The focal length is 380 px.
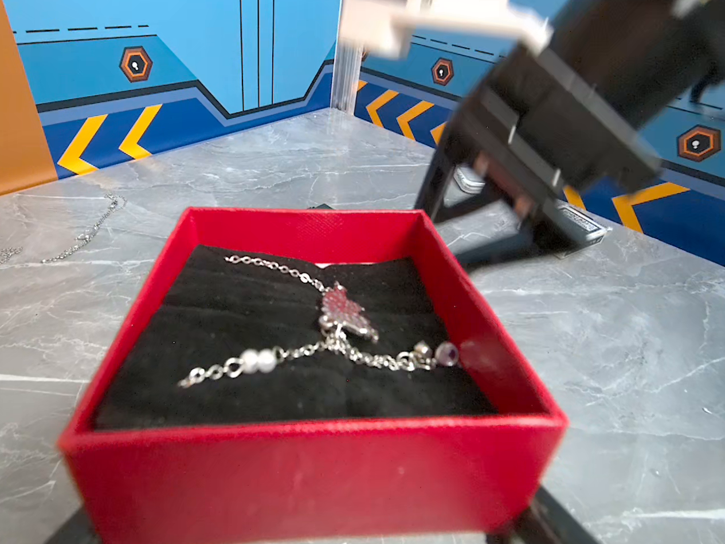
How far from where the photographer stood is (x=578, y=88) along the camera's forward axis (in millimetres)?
141

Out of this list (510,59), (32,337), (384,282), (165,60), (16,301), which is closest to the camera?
(384,282)

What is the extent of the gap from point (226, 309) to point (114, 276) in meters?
0.33

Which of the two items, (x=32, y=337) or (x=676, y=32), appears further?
(x=32, y=337)

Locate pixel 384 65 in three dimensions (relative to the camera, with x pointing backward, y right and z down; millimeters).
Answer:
(-792, 41, -406)

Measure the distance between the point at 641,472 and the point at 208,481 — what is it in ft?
1.14

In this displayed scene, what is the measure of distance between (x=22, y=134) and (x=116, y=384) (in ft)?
1.80

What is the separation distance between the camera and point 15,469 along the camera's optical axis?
21.9 centimetres

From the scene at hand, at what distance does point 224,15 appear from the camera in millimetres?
568

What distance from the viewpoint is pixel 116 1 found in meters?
0.45

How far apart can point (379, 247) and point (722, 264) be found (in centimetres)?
69.6

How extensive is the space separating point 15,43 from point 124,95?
132 mm

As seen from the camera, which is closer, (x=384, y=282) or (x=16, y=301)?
(x=384, y=282)

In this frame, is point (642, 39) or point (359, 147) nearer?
point (642, 39)

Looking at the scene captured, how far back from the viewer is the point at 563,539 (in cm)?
6.8

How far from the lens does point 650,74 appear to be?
14.6 cm

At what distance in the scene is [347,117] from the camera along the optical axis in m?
0.78

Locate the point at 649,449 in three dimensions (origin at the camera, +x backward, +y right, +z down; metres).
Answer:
(-0.322, 0.212, 0.122)

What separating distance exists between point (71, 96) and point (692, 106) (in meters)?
0.82

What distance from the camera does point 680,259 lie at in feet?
1.80

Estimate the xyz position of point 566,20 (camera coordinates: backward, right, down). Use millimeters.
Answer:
(-162, 82, -97)

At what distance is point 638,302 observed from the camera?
1.508 ft

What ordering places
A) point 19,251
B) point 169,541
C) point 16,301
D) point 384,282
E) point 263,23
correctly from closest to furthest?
point 169,541, point 384,282, point 16,301, point 19,251, point 263,23
